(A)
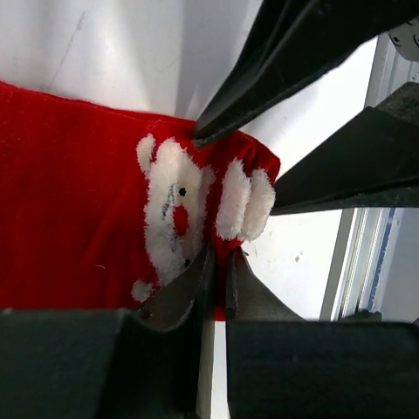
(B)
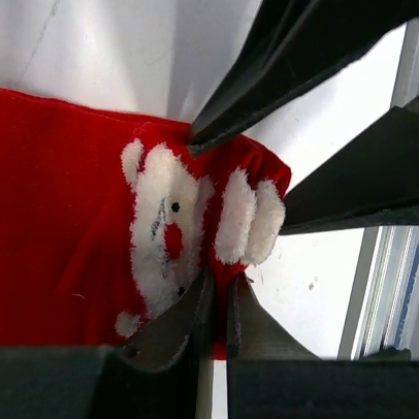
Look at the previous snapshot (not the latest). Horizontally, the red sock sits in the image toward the left.
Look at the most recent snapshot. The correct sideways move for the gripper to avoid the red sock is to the right.
